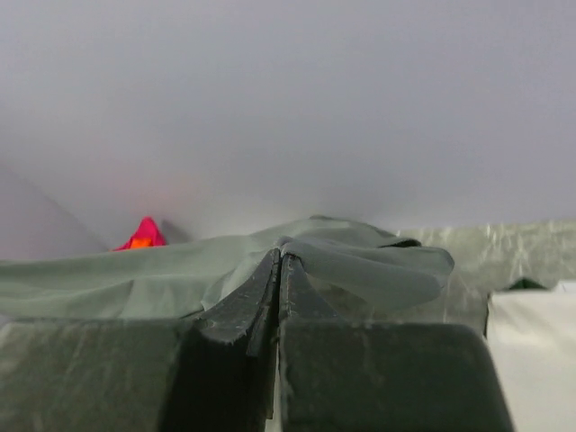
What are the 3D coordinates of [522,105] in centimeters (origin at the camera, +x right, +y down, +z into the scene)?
(31.2, -15.0, 48.0)

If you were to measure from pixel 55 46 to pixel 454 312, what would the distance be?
765mm

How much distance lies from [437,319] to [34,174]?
0.921m

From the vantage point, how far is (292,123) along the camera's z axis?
0.574 m

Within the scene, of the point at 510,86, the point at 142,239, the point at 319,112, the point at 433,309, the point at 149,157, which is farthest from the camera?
the point at 142,239

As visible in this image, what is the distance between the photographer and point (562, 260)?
572mm

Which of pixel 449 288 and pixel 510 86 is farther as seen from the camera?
pixel 449 288

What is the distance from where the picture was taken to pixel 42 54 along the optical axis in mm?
560

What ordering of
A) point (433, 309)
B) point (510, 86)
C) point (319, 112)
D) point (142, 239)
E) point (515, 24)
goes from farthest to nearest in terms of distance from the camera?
1. point (142, 239)
2. point (433, 309)
3. point (319, 112)
4. point (510, 86)
5. point (515, 24)

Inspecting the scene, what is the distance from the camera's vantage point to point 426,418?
28mm

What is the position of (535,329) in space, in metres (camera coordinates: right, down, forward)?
(0.321, 0.154, 0.467)

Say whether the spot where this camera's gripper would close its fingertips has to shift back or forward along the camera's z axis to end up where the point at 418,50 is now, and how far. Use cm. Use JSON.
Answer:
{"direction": "forward", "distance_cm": 30.1}

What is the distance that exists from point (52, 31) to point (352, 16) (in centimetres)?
44.7

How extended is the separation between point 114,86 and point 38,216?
48.7 cm

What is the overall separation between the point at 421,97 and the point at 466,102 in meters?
0.062

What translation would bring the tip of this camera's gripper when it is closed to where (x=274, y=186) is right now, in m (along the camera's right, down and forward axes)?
(-0.035, -0.073, 0.548)

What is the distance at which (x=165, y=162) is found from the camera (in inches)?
27.61

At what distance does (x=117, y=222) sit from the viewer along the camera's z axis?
0.917m

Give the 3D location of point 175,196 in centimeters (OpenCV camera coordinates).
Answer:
(-26.7, -4.0, 78.1)

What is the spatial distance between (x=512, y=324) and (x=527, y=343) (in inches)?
1.12

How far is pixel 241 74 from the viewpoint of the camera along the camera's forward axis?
522 millimetres

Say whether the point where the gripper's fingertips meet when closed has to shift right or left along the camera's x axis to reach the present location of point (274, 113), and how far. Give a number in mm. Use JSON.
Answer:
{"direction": "left", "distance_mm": 28}

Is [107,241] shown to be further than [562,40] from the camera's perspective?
Yes

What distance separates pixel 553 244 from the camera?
1.950 ft

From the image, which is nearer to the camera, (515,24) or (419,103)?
(515,24)

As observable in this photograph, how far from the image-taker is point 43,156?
2.498 ft

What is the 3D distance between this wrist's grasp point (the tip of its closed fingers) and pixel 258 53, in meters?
0.424
